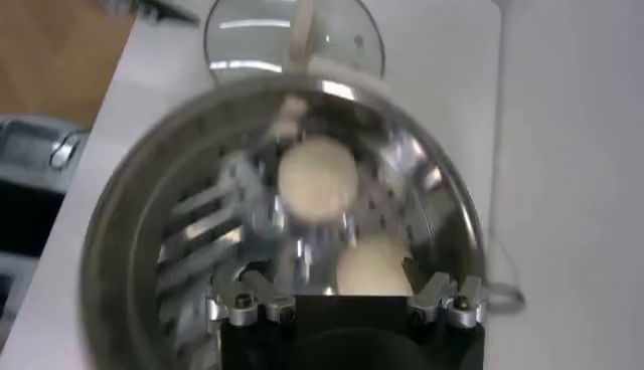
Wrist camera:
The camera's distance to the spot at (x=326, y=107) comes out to 0.29 meters.
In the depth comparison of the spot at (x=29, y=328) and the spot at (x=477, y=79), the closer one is the spot at (x=29, y=328).
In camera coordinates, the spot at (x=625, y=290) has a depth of 0.48 meters.
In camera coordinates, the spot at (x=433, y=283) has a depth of 0.17 meters.
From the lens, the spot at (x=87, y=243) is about 0.21 meters away.
